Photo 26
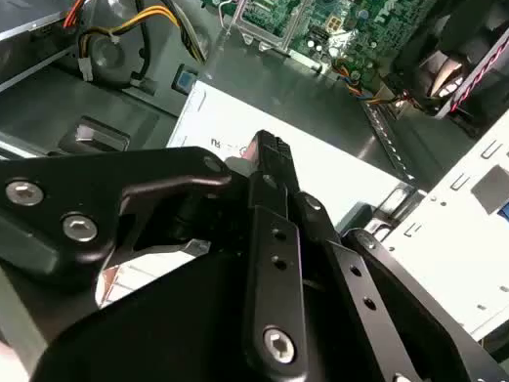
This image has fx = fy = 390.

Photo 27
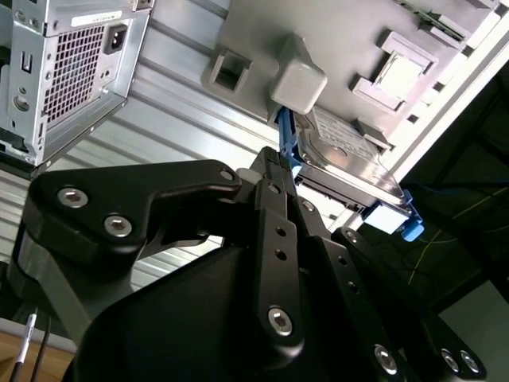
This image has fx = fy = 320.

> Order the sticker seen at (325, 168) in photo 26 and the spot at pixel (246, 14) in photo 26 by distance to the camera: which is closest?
That would be the sticker seen at (325, 168) in photo 26.
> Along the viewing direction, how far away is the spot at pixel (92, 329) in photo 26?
61 millimetres, roughly.
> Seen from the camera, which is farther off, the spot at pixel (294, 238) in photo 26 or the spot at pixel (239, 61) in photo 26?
Looks like the spot at pixel (239, 61) in photo 26.
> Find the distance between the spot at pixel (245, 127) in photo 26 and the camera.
I'd estimate 209 millimetres.
